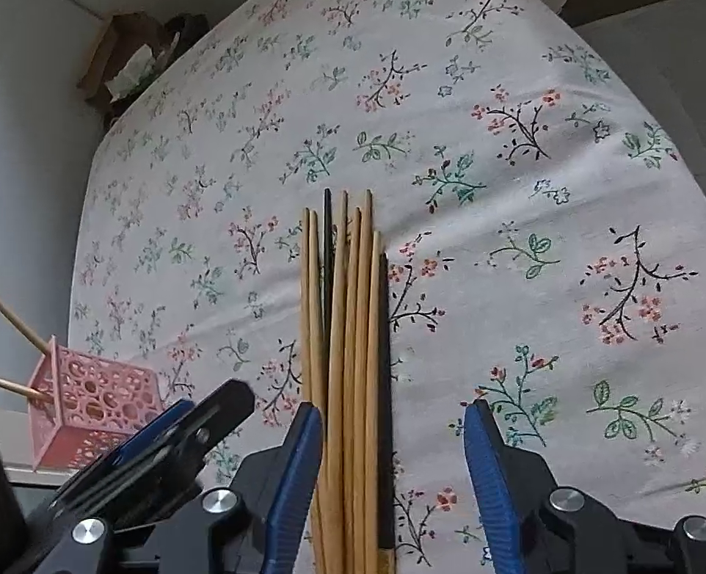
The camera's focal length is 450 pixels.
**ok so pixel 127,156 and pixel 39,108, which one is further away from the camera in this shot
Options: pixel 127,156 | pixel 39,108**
pixel 39,108

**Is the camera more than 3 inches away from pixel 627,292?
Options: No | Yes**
Yes

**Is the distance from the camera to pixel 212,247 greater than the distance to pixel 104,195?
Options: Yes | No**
No

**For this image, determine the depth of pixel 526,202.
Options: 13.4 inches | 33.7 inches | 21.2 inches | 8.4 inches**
8.4 inches

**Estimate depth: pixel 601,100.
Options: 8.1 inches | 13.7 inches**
8.1 inches

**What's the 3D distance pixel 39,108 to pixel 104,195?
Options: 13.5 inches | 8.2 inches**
13.5 inches

